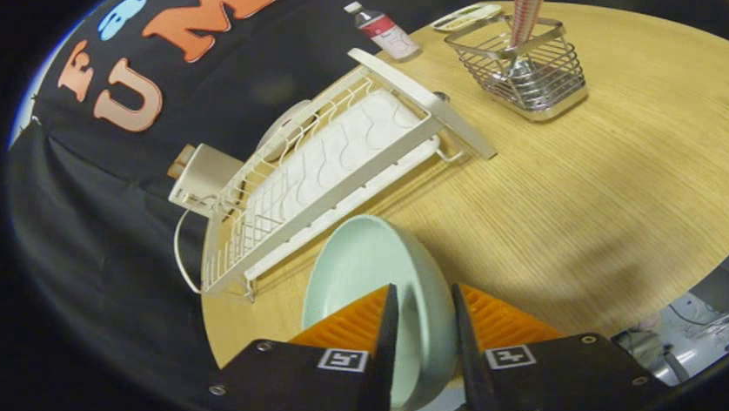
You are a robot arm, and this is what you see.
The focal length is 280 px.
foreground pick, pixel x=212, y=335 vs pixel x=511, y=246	pixel x=511, y=246
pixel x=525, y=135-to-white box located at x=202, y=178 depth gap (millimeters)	338
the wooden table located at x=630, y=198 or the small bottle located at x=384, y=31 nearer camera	wooden table
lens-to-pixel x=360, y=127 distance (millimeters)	403
